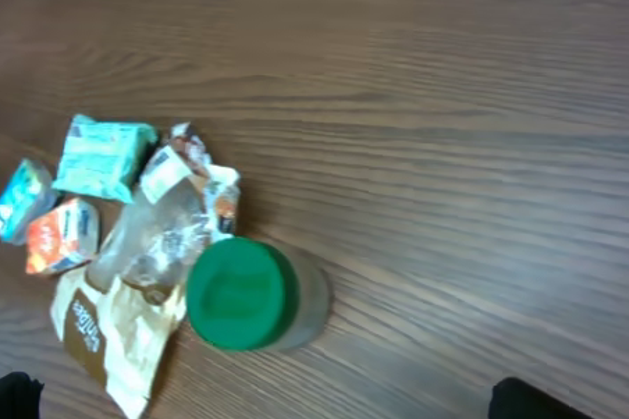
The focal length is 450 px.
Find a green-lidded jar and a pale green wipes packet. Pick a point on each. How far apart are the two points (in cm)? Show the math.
Green-lidded jar: at (259, 297), depth ≈ 25.4 cm
Pale green wipes packet: at (105, 146), depth ≈ 40.8 cm
Offset across the image ≈ 18.5 cm
Depth offset = 40.8 - 25.4 = 15.4 cm
Straight-line distance = √(offset across the image² + depth offset²) = √(18.5² + 15.4²) = 24.1 cm
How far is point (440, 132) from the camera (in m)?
0.308
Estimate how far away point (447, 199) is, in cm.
29.8
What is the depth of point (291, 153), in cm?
35.5
